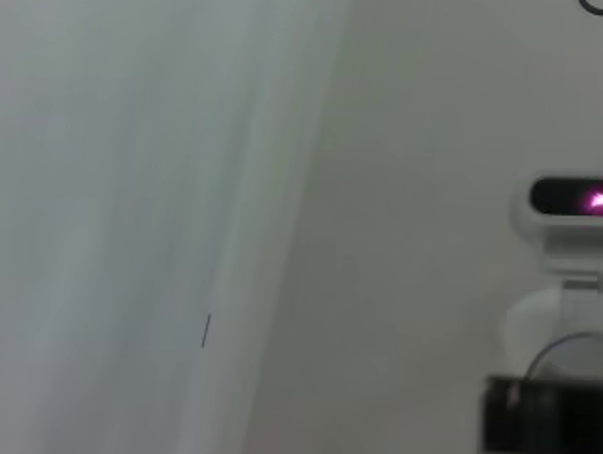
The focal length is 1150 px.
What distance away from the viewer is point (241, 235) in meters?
1.323

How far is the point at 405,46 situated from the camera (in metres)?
1.502

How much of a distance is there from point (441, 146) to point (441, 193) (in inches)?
2.39

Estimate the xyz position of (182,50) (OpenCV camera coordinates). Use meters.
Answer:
(-0.105, -0.157, 1.009)

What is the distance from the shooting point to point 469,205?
149.4cm

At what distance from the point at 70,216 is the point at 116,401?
267 millimetres

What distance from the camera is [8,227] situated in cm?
79.3

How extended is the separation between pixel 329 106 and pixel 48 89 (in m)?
0.757

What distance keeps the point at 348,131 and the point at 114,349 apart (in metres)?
0.573

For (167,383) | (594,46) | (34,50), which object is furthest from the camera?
(594,46)

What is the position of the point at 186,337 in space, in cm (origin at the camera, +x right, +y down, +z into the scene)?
(-12.3, 11.9, 123.5)

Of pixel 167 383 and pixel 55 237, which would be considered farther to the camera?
pixel 167 383

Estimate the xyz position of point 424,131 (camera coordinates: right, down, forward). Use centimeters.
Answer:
(15.7, -12.3, 150.1)

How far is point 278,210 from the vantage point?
144.5 cm

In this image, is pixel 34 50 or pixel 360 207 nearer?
pixel 34 50

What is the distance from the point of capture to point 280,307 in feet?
5.022

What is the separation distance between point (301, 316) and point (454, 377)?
20.7cm

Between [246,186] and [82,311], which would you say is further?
[246,186]

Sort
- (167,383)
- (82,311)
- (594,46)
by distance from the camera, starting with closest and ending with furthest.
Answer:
(82,311), (167,383), (594,46)

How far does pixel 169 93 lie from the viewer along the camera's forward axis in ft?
3.302

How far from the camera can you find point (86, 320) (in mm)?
969

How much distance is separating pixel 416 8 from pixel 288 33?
269 mm

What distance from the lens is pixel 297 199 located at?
59.30 inches
